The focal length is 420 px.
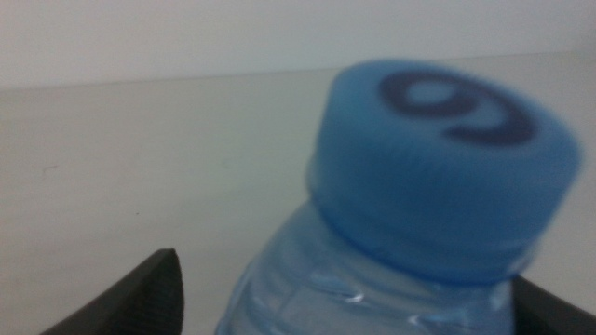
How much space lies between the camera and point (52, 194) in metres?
0.269

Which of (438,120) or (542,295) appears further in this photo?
(438,120)

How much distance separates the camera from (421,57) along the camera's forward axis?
567mm

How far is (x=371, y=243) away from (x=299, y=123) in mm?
156

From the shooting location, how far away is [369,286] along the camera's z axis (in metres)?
0.242

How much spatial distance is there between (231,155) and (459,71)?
368 millimetres

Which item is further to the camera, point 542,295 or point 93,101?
point 93,101

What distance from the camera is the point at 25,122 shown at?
0.331m

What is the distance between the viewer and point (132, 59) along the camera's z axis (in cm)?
40.1

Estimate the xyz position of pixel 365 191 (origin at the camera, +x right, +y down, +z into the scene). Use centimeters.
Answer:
(5.2, 1.9, 32.2)

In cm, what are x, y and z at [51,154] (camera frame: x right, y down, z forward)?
(-17.5, -0.9, 30.2)

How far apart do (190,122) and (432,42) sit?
0.357 meters

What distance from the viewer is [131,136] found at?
1.100 ft

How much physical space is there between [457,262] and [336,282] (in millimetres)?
144

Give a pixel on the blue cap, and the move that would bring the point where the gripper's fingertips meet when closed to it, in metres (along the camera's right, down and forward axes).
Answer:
[445, 167], offset (0.121, -0.030, 0.238)

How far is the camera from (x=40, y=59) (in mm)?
367

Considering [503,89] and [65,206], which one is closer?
[65,206]

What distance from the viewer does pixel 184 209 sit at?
0.273 meters
